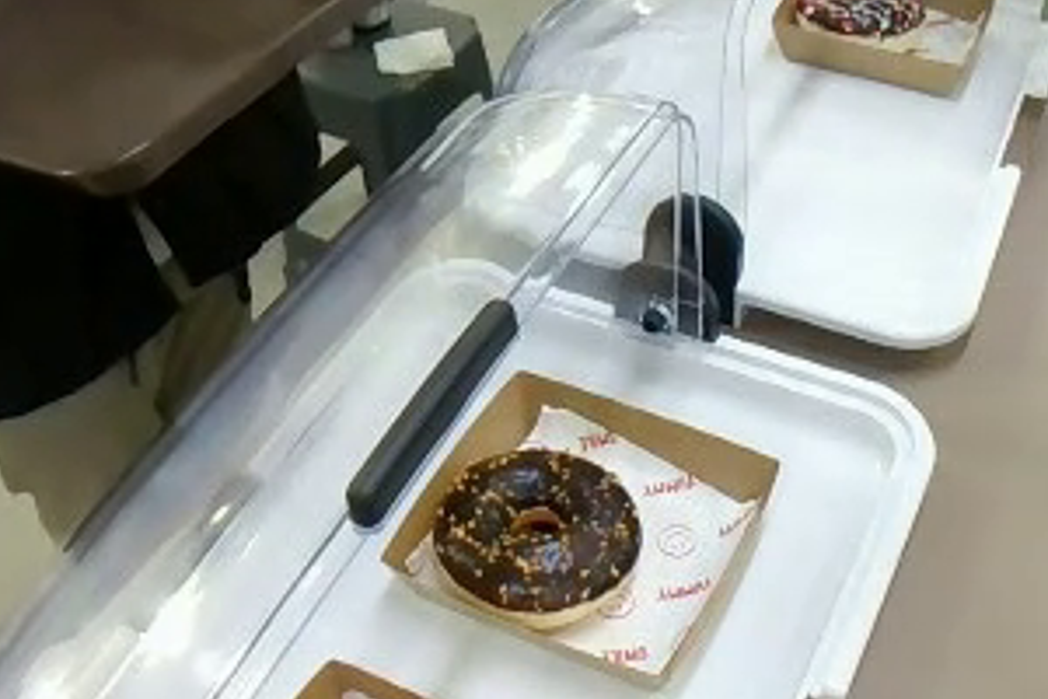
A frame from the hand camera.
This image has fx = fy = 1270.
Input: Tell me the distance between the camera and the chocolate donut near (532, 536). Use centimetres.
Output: The depth at the chocolate donut near (532, 536) is 55.9 cm.
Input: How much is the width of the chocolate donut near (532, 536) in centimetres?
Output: The real-world width of the chocolate donut near (532, 536) is close to 9.1 cm.
